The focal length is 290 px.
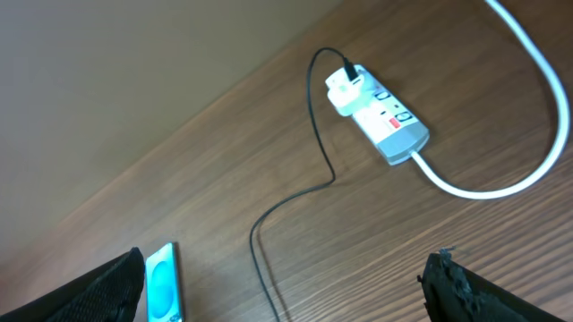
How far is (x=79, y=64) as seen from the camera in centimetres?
55.4

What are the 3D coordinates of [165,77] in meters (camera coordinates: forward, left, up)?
(0.629, 0.258, 0.180)

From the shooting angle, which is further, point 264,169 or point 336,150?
point 264,169

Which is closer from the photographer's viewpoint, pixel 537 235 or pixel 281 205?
pixel 537 235

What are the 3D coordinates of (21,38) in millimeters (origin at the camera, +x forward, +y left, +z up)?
(497, 453, 209)

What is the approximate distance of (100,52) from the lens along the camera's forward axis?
0.553 meters

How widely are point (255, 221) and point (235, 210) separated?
0.049 metres

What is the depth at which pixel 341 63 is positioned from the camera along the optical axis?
55.4 centimetres

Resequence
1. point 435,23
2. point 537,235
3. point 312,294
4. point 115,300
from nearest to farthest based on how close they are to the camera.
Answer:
1. point 115,300
2. point 537,235
3. point 312,294
4. point 435,23

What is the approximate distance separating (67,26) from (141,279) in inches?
23.50

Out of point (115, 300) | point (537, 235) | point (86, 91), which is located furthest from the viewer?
point (86, 91)

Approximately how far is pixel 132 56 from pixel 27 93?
0.687ft

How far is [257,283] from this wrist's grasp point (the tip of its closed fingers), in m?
0.344

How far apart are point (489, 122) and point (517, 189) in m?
0.098

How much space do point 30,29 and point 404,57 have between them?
638 millimetres

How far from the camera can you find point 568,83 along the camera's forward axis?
342 millimetres

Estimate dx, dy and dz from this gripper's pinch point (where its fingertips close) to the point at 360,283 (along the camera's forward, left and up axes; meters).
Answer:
(0.249, -0.091, -0.111)

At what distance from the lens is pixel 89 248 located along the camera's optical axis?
0.655 meters

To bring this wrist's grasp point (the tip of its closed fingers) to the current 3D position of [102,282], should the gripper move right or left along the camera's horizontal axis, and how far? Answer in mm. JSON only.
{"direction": "left", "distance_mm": 46}

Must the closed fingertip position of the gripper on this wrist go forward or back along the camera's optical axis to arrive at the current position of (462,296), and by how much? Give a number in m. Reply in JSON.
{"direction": "back", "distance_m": 0.020}

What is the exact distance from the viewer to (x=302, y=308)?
14.22 inches

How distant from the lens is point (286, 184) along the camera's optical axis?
471 mm

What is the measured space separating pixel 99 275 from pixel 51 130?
0.713 metres

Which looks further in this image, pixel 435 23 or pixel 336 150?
pixel 435 23

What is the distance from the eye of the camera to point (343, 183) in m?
0.421

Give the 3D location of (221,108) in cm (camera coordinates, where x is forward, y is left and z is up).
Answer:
(67.4, 14.4, 12.0)

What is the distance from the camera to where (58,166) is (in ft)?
2.229
